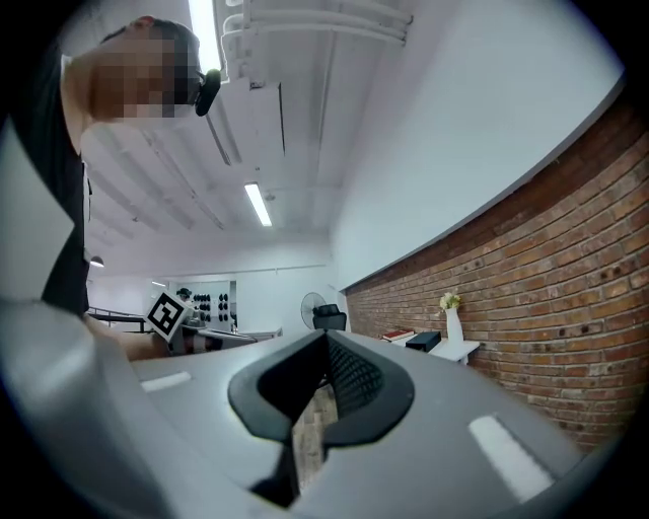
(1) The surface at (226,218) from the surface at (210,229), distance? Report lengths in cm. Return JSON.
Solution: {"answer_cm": 93.0}
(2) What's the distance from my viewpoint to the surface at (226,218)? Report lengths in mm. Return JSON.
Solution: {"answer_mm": 3489}
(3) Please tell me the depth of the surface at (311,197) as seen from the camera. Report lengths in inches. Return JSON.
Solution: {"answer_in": 115.2}
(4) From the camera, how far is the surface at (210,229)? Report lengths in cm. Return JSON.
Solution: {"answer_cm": 384.2}
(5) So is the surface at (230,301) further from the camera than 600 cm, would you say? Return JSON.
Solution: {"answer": false}
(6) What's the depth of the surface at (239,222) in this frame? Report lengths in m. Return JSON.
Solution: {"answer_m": 3.723}
